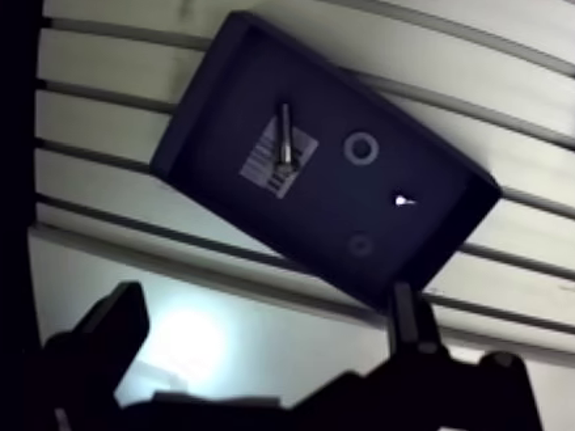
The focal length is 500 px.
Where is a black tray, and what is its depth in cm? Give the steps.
Pixel: (324, 215)
Edges: (189, 85), (453, 251)
Apparent span = sqrt((453 - 189)**2 + (251 - 85)**2) = 312 px
Physical span ~ 20.9 cm
Depth = focal length * physical span / apparent span = 500 * 20.9 / 312 = 33.5 cm
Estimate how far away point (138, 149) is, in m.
0.35
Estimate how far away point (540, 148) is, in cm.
33.6
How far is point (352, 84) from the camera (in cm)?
29.7
